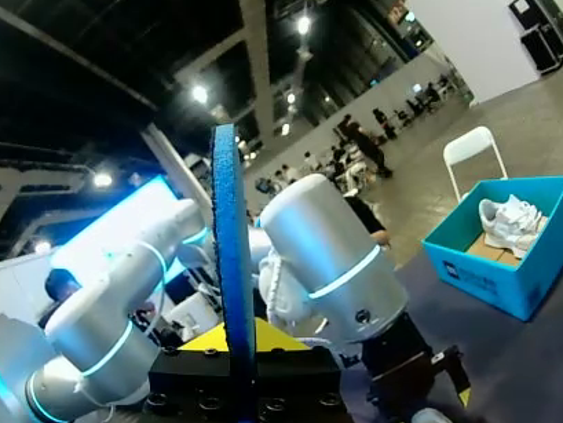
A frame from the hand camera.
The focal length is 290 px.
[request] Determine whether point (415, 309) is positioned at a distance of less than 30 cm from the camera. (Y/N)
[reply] N
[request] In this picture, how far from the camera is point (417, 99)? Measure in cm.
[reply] 672.4 cm
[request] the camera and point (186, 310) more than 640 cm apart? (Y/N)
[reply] N
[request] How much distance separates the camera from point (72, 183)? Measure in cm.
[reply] 463.5 cm
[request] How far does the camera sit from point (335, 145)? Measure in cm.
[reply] 699.2 cm
